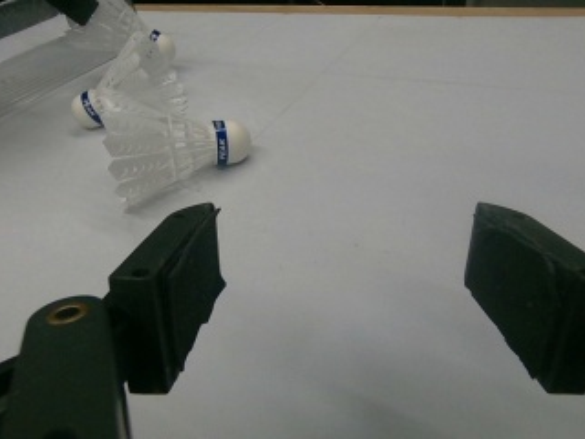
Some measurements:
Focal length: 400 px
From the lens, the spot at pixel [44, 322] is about 7 cm away.
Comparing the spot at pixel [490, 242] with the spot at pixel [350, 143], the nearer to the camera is the spot at pixel [490, 242].
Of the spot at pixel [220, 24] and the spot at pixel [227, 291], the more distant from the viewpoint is the spot at pixel [220, 24].
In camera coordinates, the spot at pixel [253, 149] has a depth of 26 cm.
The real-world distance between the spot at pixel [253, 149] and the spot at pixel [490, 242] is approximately 19 cm.
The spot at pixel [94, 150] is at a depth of 29 cm.
